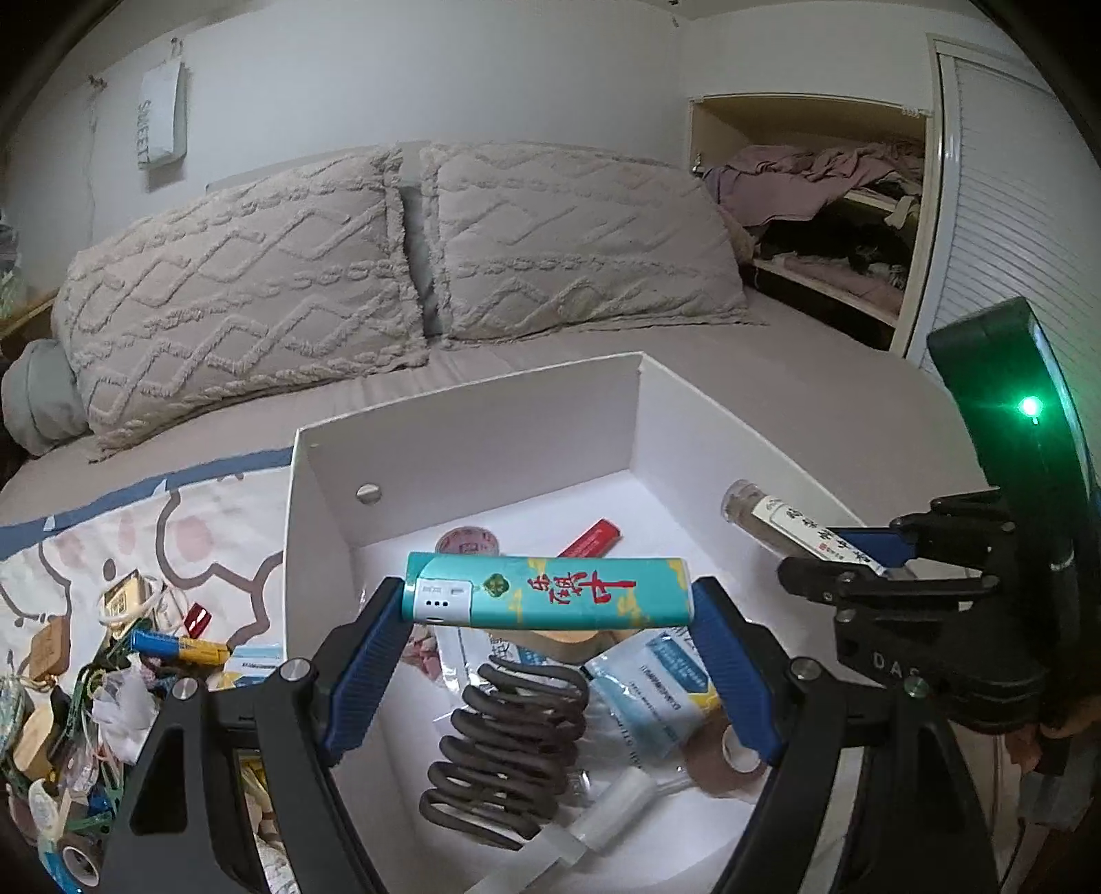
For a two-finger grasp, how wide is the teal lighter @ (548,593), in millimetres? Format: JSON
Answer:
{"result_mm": 19}
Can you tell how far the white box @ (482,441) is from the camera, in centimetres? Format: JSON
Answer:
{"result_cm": 30.2}
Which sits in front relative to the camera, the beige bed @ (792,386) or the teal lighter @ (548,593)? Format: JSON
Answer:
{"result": "teal lighter"}
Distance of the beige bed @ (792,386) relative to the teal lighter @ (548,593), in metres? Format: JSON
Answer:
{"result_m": 0.617}
